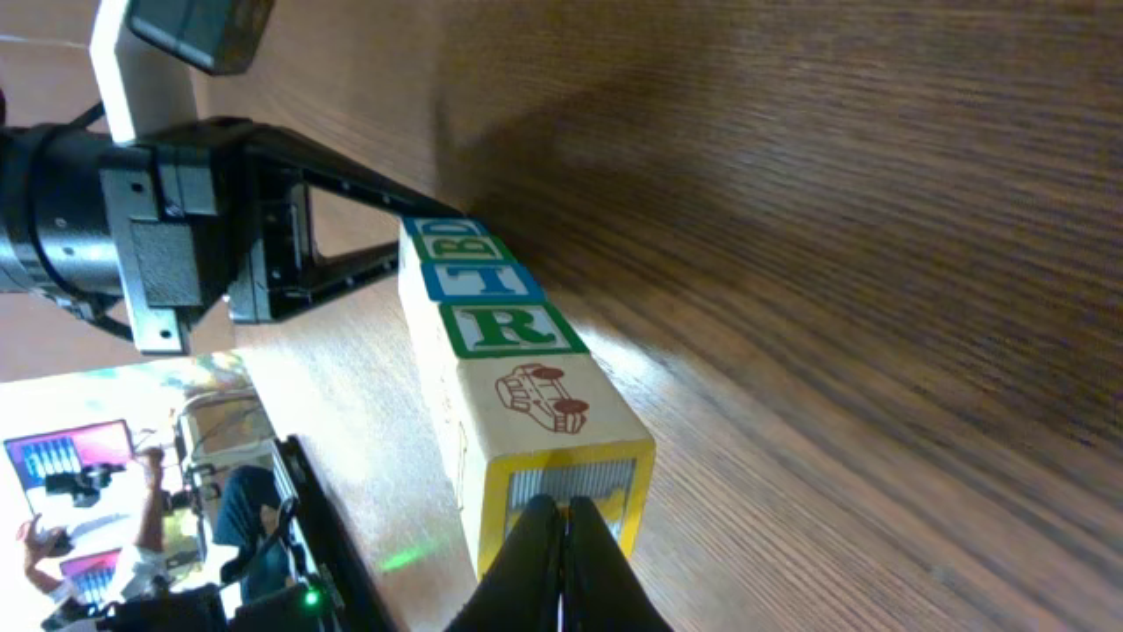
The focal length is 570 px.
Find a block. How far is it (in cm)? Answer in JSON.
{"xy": [458, 281], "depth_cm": 15.4}
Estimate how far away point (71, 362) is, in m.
0.734
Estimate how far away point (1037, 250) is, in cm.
8.9
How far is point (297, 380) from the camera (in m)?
0.525
